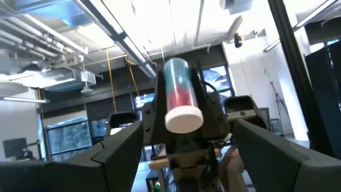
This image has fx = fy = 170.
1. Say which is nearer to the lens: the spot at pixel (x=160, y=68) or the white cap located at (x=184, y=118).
The white cap located at (x=184, y=118)
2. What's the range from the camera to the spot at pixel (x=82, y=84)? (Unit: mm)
4441mm
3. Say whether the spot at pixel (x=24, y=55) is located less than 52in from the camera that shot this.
No
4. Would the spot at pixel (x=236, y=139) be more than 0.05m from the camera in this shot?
Yes
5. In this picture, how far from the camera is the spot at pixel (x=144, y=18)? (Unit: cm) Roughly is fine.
311cm
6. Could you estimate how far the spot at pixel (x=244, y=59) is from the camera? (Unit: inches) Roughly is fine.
182in
